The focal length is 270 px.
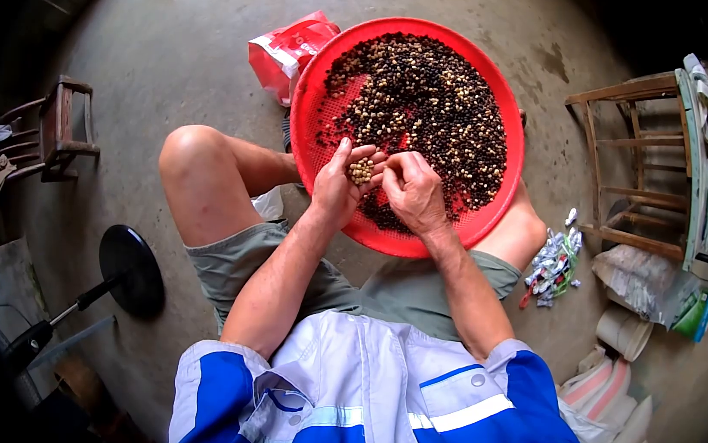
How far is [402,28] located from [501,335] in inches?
22.09

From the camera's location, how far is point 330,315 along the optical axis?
31.1 cm

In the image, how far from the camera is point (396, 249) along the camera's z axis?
1.455 ft

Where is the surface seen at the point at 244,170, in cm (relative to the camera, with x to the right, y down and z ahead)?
(-17.1, -7.6, 38.1)

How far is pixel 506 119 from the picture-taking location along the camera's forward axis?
1.520ft

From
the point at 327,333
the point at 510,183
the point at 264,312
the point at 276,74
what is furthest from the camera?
the point at 276,74

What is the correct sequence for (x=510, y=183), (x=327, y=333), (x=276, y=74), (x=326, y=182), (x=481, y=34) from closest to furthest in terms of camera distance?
(x=327, y=333) < (x=326, y=182) < (x=510, y=183) < (x=276, y=74) < (x=481, y=34)

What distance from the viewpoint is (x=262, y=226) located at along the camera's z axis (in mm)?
380

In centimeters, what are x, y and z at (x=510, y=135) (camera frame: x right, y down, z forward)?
(32.7, -18.1, 46.7)

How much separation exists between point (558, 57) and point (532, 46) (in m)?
0.153

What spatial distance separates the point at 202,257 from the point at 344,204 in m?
0.215

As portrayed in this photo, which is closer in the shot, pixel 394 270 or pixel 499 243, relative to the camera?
pixel 499 243

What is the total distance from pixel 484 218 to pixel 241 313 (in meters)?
0.459

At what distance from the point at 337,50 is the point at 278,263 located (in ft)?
1.219

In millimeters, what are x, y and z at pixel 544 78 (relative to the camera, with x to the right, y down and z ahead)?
(726, -556, 719)

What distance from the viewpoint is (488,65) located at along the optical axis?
427 millimetres

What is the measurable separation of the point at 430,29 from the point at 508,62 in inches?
20.58

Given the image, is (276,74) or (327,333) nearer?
(327,333)

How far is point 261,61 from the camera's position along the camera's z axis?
0.568 m

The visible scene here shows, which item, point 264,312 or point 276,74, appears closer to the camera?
point 264,312

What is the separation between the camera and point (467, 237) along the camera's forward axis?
46.6 cm

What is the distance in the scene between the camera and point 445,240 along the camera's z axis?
340 mm

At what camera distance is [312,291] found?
43.9cm
